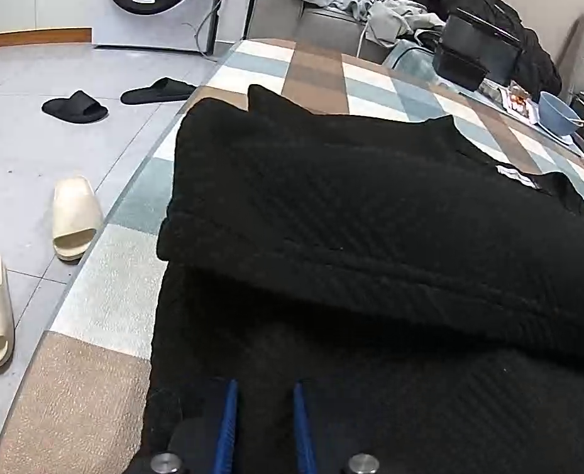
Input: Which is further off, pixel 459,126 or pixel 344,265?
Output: pixel 459,126
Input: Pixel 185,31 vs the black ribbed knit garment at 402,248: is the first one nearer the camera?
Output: no
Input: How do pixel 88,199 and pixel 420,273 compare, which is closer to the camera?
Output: pixel 420,273
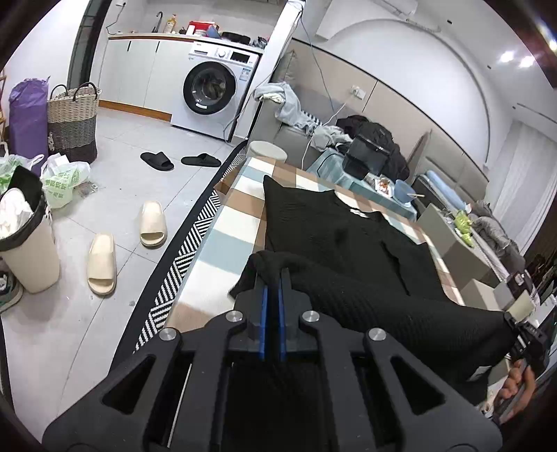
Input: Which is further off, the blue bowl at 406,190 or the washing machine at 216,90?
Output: the washing machine
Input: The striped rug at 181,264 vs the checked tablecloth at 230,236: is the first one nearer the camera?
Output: no
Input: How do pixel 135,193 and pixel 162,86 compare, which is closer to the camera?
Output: pixel 135,193
